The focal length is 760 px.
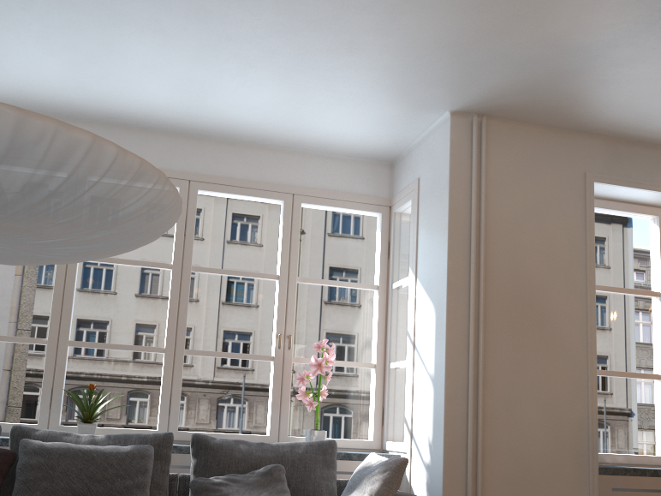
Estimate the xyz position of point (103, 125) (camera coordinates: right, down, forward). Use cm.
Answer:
(-144, -78, 484)

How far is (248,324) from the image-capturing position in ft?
190

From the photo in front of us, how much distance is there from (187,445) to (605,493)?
2.41m

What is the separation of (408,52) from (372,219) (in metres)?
53.2

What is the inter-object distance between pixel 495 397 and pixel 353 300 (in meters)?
51.5

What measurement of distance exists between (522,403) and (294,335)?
5156 centimetres

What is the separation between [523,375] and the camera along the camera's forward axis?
4227 millimetres

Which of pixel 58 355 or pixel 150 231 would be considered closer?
pixel 150 231

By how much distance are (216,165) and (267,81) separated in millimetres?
975

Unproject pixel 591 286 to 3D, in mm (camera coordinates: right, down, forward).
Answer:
(1531, 228, 4454)

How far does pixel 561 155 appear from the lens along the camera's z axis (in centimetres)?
460

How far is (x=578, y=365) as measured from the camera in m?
4.34

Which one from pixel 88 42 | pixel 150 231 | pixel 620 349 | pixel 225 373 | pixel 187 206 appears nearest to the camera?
pixel 150 231

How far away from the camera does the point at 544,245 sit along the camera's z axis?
444cm

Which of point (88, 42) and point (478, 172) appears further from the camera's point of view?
point (478, 172)

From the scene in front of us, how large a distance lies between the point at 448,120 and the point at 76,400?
8.87ft

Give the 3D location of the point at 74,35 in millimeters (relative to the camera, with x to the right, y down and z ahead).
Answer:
(-1267, -1047, 3784)

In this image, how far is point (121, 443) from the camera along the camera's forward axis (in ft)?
12.8

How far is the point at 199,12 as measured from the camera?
11.6ft

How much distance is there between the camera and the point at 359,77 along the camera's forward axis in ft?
13.4

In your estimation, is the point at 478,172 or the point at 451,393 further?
the point at 478,172

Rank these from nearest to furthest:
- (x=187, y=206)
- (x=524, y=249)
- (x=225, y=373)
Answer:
(x=524, y=249) < (x=187, y=206) < (x=225, y=373)

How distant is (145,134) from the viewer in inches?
193
